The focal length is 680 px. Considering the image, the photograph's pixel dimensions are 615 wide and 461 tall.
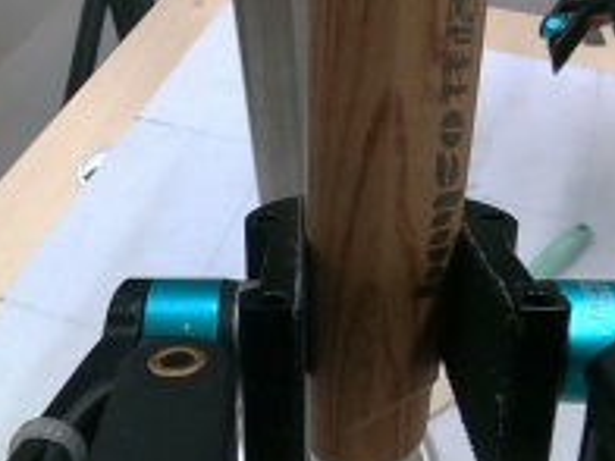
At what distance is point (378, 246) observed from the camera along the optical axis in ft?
0.280

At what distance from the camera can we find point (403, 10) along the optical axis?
0.247ft

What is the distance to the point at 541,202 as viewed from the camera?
526 millimetres

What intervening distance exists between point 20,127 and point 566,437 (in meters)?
1.434

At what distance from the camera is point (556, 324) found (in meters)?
0.074

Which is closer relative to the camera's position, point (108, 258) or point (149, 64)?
point (108, 258)

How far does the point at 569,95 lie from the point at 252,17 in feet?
1.718

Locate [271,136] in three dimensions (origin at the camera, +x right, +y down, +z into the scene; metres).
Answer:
(-0.010, -0.025, 0.180)

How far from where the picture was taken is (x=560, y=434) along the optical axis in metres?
0.408

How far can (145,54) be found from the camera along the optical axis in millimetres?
683

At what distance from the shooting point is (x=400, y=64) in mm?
77

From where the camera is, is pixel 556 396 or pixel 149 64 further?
pixel 149 64

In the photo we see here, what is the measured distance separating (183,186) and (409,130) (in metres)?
0.478

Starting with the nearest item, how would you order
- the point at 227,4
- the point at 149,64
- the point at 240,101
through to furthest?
the point at 240,101 < the point at 149,64 < the point at 227,4

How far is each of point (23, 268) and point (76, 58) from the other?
1058 mm

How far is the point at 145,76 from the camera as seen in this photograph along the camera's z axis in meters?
0.657

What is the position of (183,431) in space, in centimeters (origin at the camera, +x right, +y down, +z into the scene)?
(-1.0, 1.7, 5.8)

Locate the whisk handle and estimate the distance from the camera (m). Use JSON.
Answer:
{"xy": [400, 161], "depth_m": 0.081}
